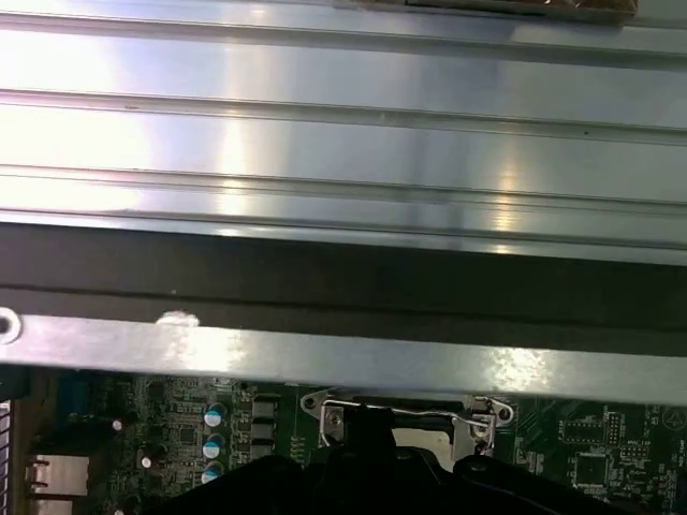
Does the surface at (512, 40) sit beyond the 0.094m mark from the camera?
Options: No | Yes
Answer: Yes
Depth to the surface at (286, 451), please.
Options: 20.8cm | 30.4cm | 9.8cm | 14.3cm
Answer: 20.8cm
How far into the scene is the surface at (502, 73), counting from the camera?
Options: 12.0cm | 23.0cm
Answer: 23.0cm
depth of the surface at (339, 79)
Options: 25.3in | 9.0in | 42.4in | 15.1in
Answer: 9.0in
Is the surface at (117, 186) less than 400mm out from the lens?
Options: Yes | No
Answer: Yes
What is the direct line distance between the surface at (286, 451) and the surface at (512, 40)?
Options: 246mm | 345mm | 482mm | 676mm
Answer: 246mm
